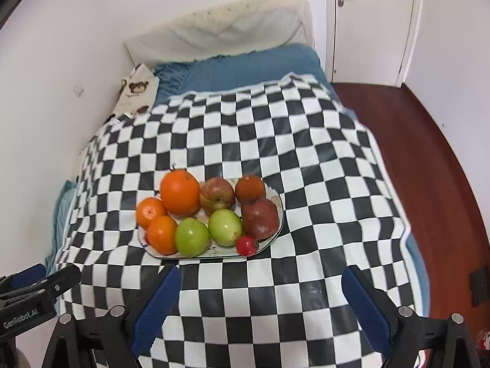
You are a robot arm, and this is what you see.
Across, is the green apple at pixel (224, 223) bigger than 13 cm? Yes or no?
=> no
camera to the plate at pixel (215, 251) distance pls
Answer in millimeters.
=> about 338 mm
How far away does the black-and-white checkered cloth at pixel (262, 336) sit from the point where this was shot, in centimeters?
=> about 27.1 cm
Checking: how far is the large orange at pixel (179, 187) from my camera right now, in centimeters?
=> about 34.6 cm
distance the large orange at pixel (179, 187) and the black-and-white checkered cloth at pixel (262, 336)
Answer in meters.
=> about 0.276 m
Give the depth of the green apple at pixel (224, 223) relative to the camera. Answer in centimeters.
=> about 32.0 cm
